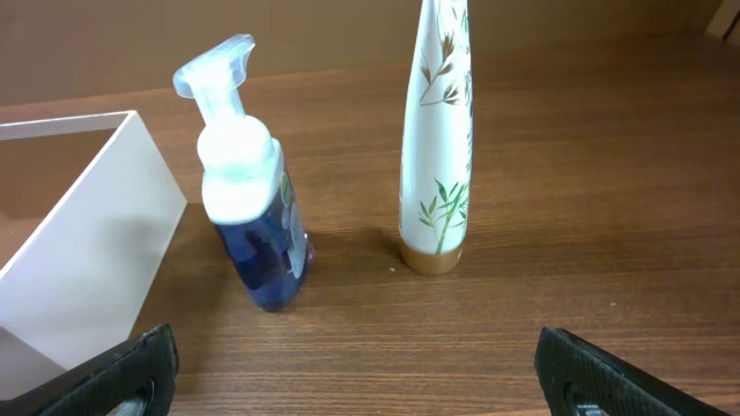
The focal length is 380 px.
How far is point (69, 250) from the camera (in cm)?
22.0
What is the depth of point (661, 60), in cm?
51.3
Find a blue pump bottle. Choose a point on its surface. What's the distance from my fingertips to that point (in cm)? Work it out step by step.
Where the fingertips would meet: at (365, 344), depth ≈ 9.5 cm
Blue pump bottle: at (256, 208), depth ≈ 21.3 cm
Ahead = object depth - fingertip depth = 21.3 - 9.5 = 11.8 cm
Right of the fingertips ≈ -6.2 cm
Down from the fingertips ≈ -3.4 cm
Distance = √(ahead² + right² + down²) = √(11.8² + (-6.2)² + (-3.4)²) = 13.8 cm
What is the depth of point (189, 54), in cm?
55.7
